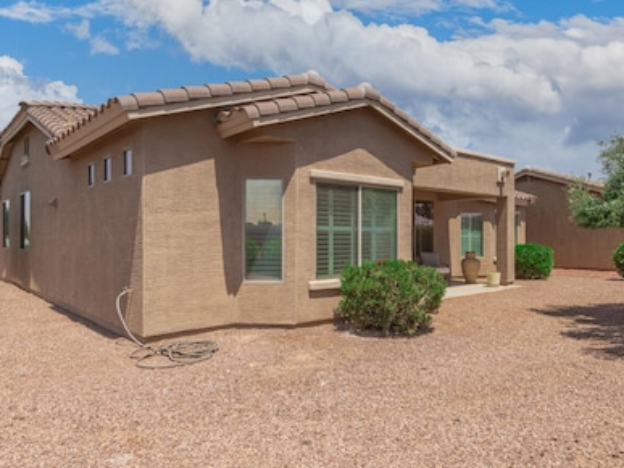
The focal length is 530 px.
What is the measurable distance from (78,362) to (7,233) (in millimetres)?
13210

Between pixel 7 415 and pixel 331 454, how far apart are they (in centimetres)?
378

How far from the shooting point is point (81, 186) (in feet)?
40.0

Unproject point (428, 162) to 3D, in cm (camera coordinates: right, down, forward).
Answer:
(265, -163, 1193)

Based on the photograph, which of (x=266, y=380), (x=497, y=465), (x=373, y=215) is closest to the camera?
(x=497, y=465)

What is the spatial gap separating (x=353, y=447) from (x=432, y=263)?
14.0 meters

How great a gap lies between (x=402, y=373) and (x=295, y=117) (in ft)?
15.3

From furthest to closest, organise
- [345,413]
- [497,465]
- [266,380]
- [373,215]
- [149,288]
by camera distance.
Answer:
[373,215] → [149,288] → [266,380] → [345,413] → [497,465]

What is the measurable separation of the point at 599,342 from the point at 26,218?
16099mm

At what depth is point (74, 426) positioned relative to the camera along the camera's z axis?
5830 mm

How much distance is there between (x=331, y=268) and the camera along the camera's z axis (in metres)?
10.2

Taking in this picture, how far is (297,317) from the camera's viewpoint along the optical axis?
31.8ft

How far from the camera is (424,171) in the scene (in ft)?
44.8

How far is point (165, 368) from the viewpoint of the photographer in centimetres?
791

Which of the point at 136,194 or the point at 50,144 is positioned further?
the point at 50,144

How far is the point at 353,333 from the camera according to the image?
31.5ft

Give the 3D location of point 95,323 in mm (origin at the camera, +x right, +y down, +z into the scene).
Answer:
(-4314, 1810, 11331)

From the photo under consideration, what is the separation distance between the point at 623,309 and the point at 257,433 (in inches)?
434

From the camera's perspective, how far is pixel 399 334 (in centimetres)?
948

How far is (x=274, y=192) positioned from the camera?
974 centimetres

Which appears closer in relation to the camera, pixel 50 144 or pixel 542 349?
pixel 542 349

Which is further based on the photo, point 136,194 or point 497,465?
point 136,194

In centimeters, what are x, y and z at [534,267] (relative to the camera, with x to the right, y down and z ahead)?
(834, 124, 1925)
